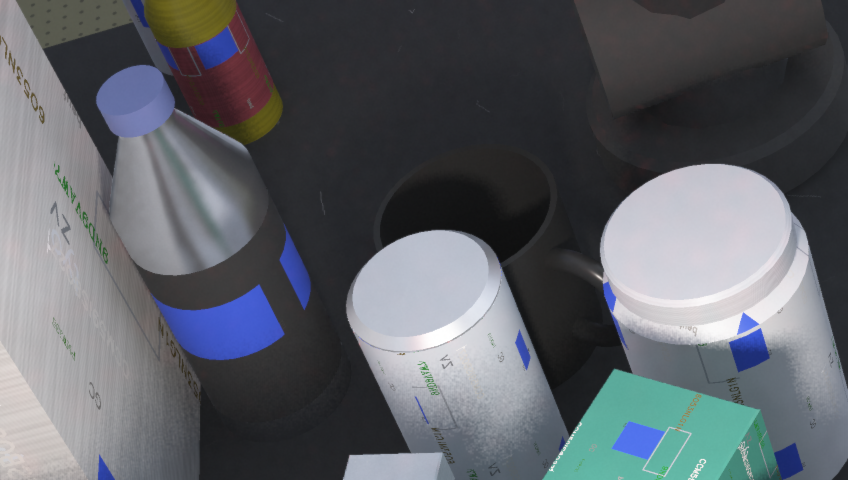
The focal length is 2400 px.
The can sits 96.2 centimetres from the camera.
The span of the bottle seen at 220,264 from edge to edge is 6.5 centimetres.
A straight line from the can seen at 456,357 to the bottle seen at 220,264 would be 12.6 centimetres long.
